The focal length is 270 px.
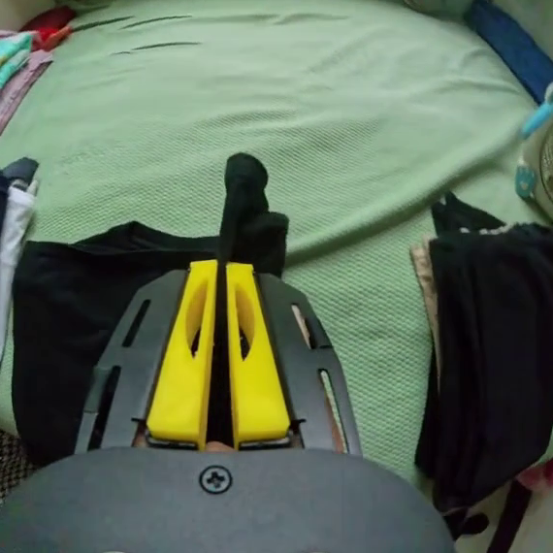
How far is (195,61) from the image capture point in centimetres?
44.5

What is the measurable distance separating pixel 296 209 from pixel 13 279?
410 mm

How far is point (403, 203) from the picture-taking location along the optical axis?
1.114 feet

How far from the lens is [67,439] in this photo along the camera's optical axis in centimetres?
24.2

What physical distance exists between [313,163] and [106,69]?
547 mm

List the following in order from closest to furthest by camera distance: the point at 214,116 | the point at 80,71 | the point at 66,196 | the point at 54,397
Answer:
the point at 54,397
the point at 66,196
the point at 214,116
the point at 80,71

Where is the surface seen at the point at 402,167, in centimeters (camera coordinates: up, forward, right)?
(16.4, 38.2, 19.8)

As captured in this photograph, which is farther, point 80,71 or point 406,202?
point 80,71

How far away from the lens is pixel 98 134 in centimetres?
36.7

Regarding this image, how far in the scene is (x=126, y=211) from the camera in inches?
12.81

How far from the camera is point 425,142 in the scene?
0.402 m

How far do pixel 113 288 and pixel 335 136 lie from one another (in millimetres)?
384

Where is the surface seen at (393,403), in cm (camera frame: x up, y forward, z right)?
(-14.5, 28.7, 14.1)

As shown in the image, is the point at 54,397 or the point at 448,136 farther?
the point at 448,136

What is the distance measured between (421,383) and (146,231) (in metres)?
0.392

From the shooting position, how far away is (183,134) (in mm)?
372

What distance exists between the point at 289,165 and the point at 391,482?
1.246ft

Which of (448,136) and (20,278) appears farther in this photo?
(448,136)

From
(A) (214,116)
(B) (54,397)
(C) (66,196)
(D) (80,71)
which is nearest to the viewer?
(B) (54,397)

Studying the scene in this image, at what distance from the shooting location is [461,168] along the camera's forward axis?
36.7cm

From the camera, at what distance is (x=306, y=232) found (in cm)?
33.6

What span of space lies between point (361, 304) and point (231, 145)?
283 mm

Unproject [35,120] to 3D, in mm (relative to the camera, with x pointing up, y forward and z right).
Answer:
(358, 387, -521)
